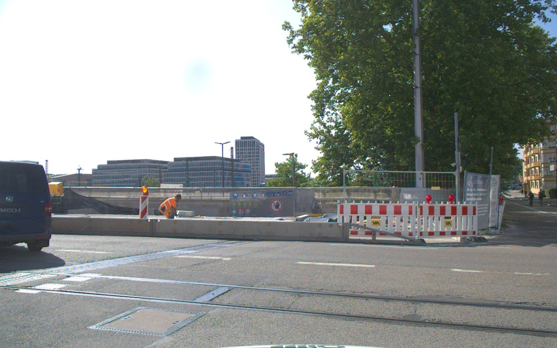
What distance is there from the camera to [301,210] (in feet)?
75.9

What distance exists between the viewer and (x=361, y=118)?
24.7m

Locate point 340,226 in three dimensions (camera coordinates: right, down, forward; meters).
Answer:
(1.60, 1.49, 13.13)

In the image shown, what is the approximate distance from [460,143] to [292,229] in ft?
29.0

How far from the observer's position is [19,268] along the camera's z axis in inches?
330

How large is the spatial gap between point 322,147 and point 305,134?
2.63 meters

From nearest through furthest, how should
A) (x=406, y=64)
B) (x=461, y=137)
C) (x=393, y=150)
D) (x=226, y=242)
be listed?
(x=226, y=242) → (x=461, y=137) → (x=406, y=64) → (x=393, y=150)

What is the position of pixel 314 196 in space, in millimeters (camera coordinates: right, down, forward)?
(1519, 1175, 23050)

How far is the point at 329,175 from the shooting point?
2868 centimetres

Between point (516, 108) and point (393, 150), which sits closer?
point (516, 108)

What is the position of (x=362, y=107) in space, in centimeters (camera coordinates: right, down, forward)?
(412, -317, 2441)

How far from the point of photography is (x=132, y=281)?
23.7ft

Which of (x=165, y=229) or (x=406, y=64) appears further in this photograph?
(x=406, y=64)

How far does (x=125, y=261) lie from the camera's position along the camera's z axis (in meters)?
9.44

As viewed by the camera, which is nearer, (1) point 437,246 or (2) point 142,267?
(2) point 142,267

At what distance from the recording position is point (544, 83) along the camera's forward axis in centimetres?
2239

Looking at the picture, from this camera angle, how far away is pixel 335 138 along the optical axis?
89.4 feet

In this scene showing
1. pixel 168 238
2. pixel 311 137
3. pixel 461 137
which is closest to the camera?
pixel 168 238

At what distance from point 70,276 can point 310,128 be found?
72.0 feet

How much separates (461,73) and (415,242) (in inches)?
422

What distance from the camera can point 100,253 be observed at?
34.2ft

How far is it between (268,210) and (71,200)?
11791mm

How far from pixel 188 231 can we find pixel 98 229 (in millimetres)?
3153
